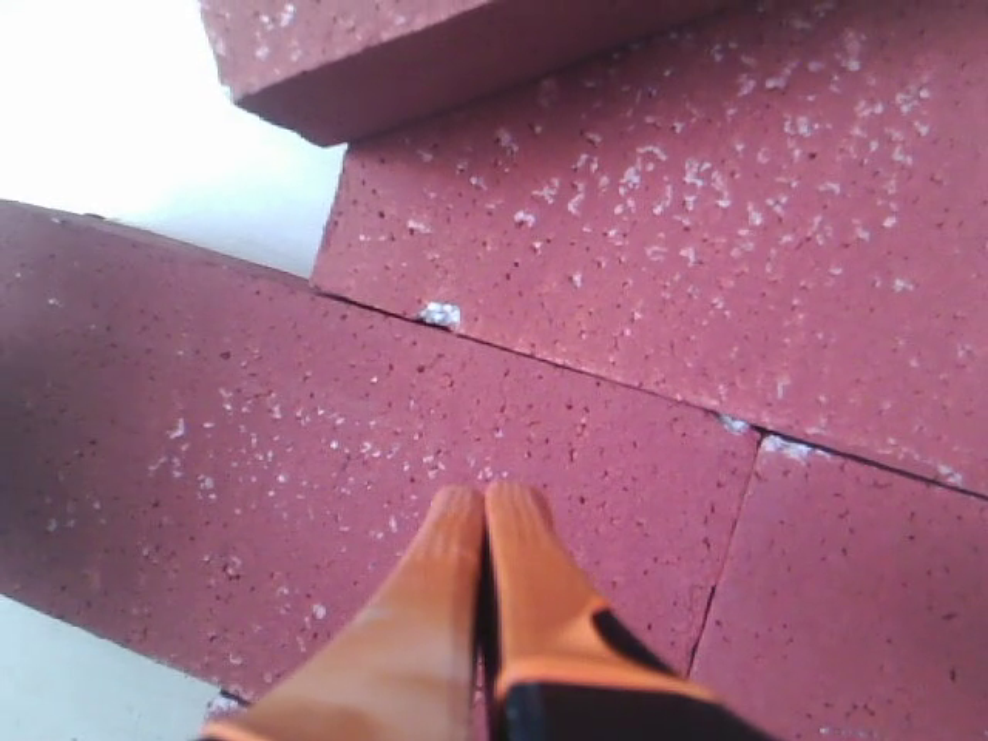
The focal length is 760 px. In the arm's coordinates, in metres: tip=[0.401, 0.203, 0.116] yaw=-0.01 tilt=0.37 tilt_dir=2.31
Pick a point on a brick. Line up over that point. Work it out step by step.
Brick: at (232, 440)
Spot straight below the gripper: (566, 434)
Error right in the picture ≈ -0.095 m
Error up in the picture ≈ -0.007 m
Picture right, in the arm's axes = (cos(yaw), sin(yaw)) = (cos(-0.01), sin(-0.01)) = (1.000, -0.010)
Picture up, in the arm's axes = (-sin(yaw), cos(yaw)) = (0.010, 1.000)
Move = error right × picture right + error up × picture up = -0.095 × (1.000, -0.010) + (-0.007) × (0.010, 1.000) = (-0.095, -0.006) m
Goal = tip + move = (0.401, 0.203) + (-0.095, -0.006) = (0.306, 0.197) m
Length of the move = √((-0.095)² + (-0.006)²) = 0.095 m
Lined up to begin with (within 0.02 m)? 0.095 ≥ 0.02, so no
